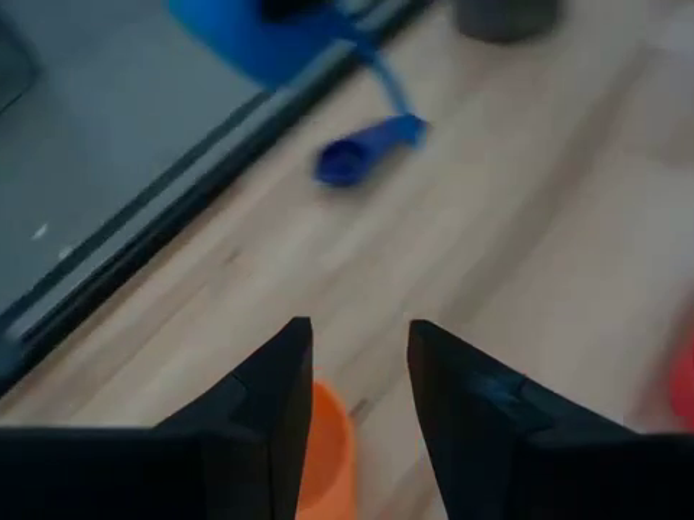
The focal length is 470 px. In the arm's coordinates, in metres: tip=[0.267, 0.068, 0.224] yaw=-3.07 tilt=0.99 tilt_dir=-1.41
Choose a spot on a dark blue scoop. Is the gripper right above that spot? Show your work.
Dark blue scoop: pixel (362, 149)
Spot straight below the gripper: (395, 510)
Offset right in the image ≈ -0.003 m
Offset up in the image ≈ 0.305 m
Image right, in the arm's axes = (cos(yaw), sin(yaw)) = (cos(-3.07), sin(-3.07)) = (-0.997, -0.072)
Image up, in the arm's axes = (-sin(yaw), cos(yaw)) = (0.072, -0.997)
Move = offset right × image right + offset up × image up = -0.003 × (-0.997, -0.072) + 0.305 × (0.072, -0.997) = (0.025, -0.304) m
Target = tip + move = (0.267, 0.068) + (0.025, -0.304) = (0.292, -0.236) m
Distance to move = √(0.025² + (-0.304)²) = 0.305 m
Lined up (within 0.02 m)? 0.305 ≥ 0.02, so no
